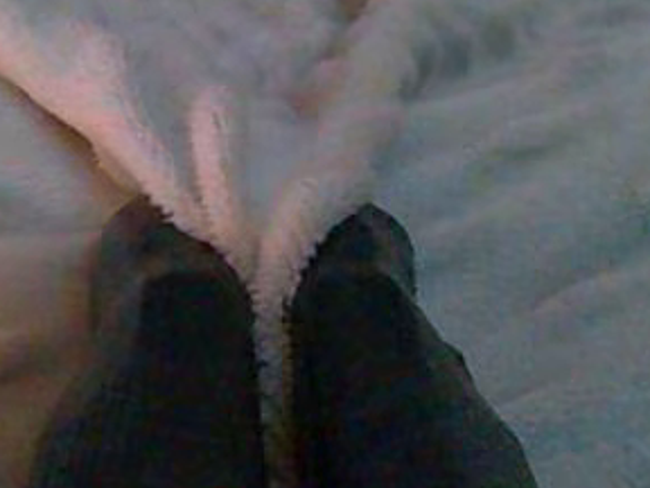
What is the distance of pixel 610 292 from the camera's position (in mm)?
105

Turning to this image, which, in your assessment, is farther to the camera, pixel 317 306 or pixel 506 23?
pixel 506 23

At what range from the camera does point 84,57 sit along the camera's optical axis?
10.5 centimetres

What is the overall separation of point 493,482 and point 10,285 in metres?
0.051

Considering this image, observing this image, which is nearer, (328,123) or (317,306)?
(317,306)

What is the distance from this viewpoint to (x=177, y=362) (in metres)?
0.066

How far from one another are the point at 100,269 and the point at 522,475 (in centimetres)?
4.0

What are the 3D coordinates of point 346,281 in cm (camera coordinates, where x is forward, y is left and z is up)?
(7.7, -0.2, -0.3)

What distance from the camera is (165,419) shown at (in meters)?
0.063

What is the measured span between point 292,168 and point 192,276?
26 mm

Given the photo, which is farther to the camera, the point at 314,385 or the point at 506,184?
the point at 506,184

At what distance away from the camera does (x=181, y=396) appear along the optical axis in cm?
6.4

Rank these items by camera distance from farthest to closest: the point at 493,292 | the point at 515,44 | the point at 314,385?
1. the point at 515,44
2. the point at 493,292
3. the point at 314,385

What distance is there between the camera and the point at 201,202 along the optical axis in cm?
8.9

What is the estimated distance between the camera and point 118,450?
0.061 metres

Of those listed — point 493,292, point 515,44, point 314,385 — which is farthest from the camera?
point 515,44

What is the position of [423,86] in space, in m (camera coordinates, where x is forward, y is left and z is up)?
(0.131, -0.013, 0.022)

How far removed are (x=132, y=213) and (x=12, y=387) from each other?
0.82 inches

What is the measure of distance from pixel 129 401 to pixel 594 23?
4.35 inches

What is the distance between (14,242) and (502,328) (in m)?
0.052

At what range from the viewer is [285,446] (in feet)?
0.248

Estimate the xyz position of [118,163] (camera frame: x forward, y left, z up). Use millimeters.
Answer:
(98, 23, 9)

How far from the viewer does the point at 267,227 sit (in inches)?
3.40
